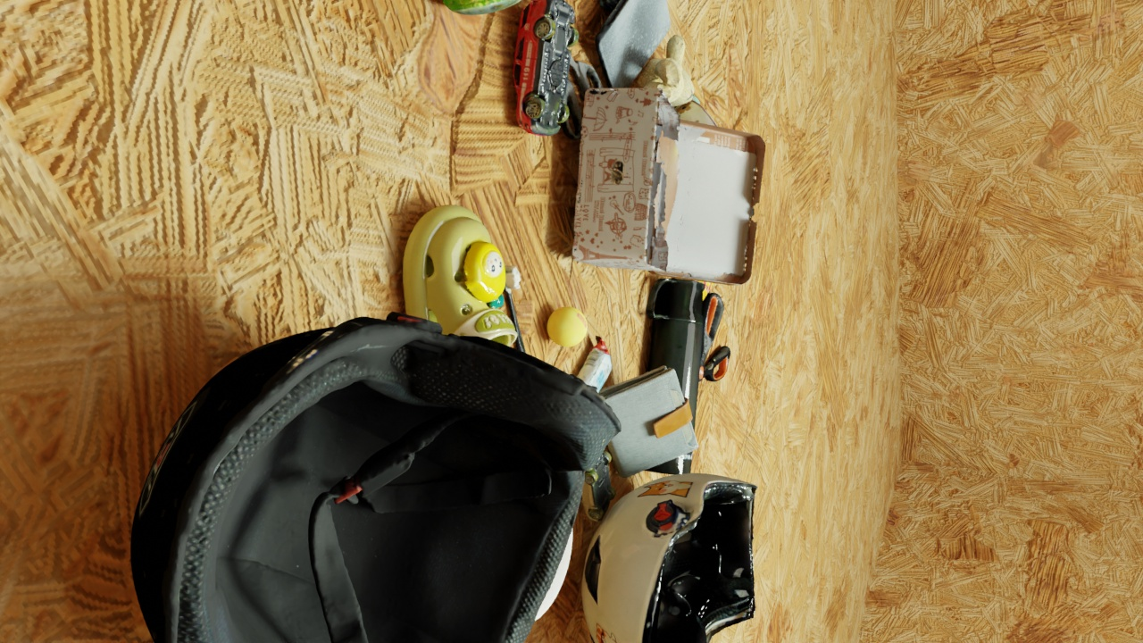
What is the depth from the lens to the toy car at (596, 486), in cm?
90.0
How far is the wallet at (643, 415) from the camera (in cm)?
94.7
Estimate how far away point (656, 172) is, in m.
0.826
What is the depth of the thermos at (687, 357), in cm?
103.3
